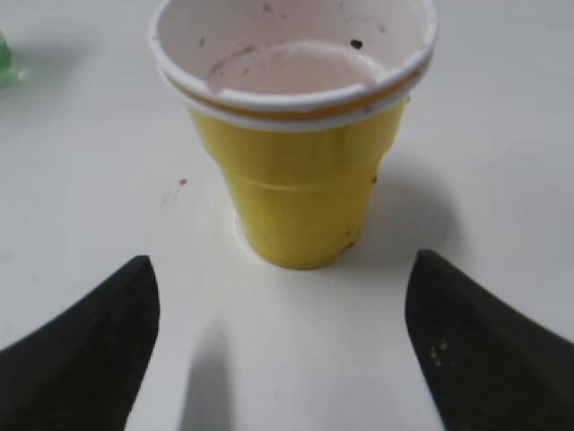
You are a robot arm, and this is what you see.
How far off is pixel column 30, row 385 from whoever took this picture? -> about 6.4 centimetres
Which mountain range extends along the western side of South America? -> The Andes
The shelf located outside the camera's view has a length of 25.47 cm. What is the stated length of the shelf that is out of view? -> 25.47 cm
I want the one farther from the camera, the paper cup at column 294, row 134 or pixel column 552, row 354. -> the paper cup at column 294, row 134
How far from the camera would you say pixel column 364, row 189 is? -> about 13.7 centimetres
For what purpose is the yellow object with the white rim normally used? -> Holding drinks
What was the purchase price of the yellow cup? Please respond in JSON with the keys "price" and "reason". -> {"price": null, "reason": "The price cannot be determined from the photo."}
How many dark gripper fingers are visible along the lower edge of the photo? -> There are two dark gripper fingers visible.
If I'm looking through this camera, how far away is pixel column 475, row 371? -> about 8.6 centimetres
